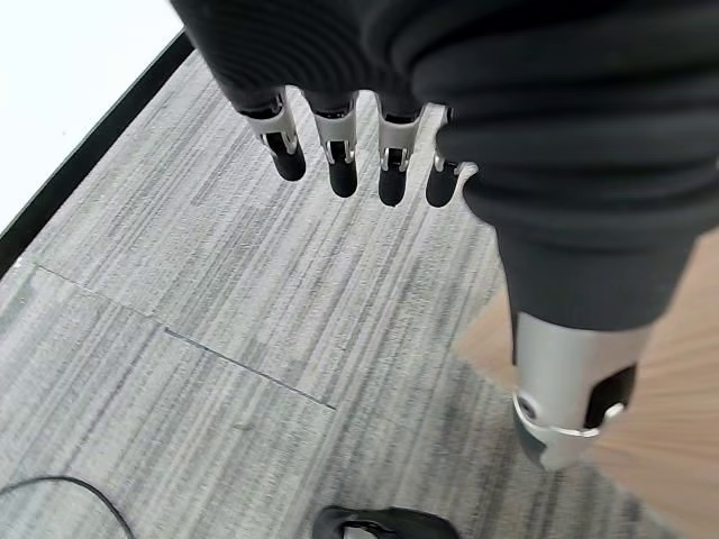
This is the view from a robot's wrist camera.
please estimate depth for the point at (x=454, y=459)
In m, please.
The depth is 0.478 m.
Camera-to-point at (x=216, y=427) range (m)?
Maybe 0.510 m.
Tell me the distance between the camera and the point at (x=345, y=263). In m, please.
It's roughly 0.589 m from the lens.
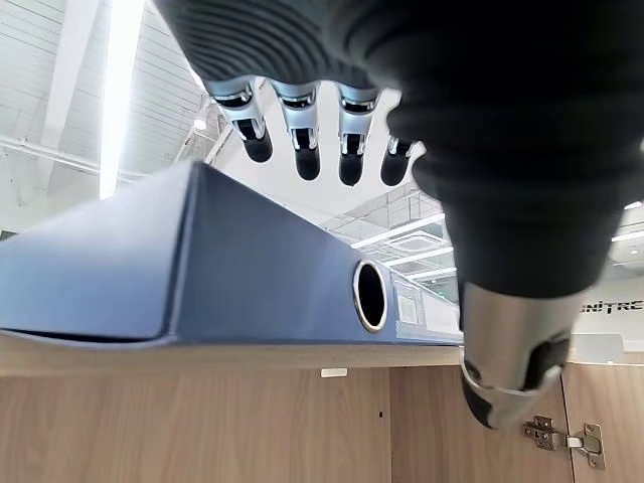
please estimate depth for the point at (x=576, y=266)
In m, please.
The depth is 0.060 m.
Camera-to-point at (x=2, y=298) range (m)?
Maybe 0.092 m.
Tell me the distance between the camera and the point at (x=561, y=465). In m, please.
It's roughly 0.470 m from the lens.
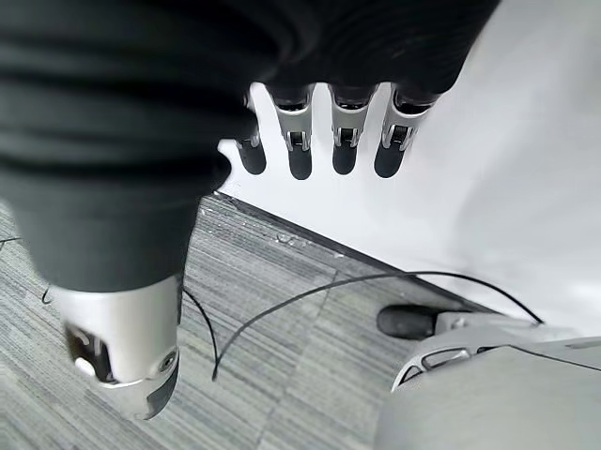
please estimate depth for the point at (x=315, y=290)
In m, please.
The depth is 0.639 m.
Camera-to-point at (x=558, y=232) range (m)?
Maybe 0.299 m.
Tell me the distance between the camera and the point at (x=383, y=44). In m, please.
It's roughly 0.066 m from the lens.
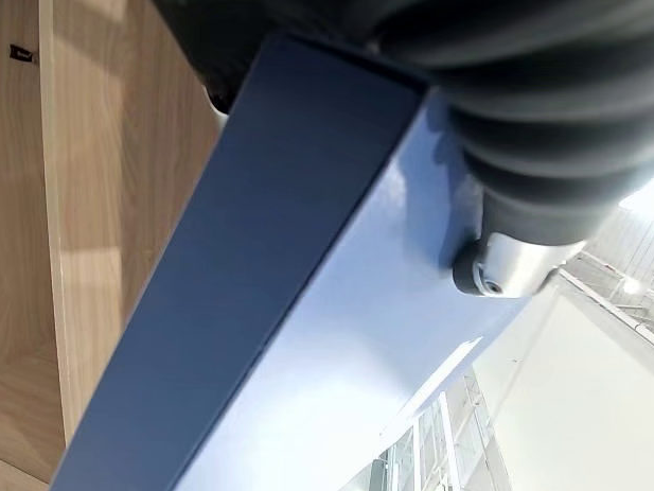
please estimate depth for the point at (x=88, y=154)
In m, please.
The depth is 0.440 m.
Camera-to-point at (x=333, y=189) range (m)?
Maybe 0.067 m.
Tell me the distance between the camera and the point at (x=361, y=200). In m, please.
It's roughly 0.064 m from the lens.
